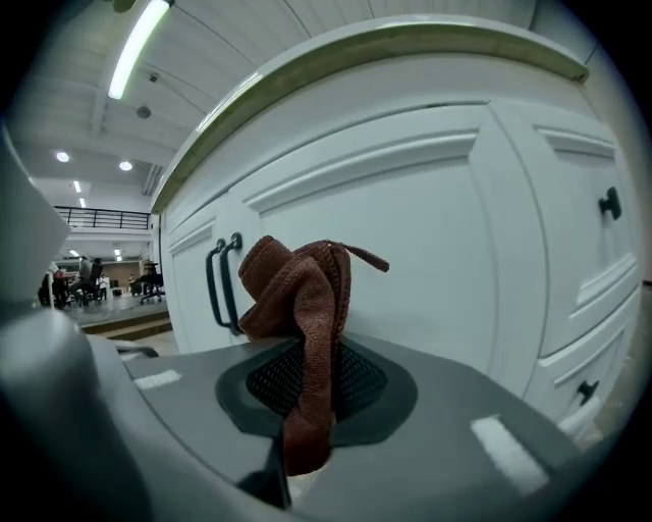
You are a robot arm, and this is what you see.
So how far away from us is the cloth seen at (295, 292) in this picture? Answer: Close to 84 mm.
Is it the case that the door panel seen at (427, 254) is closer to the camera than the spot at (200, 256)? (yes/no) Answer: Yes.
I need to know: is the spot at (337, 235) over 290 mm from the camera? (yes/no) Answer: No.
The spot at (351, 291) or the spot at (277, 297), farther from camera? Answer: the spot at (351, 291)
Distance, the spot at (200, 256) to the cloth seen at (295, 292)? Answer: It's about 222 mm.
